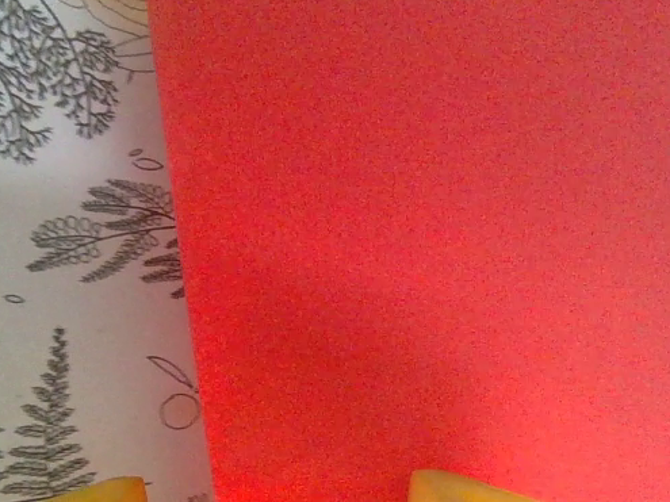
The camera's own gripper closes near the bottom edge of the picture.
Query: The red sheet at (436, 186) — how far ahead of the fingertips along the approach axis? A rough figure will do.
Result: Estimated 5 cm.
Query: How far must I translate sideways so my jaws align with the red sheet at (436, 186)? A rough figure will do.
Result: Roughly 4 cm to the right.
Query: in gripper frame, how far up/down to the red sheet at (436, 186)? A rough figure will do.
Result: It's 4 cm up in the gripper's frame.
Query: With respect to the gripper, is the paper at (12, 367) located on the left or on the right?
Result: Left.
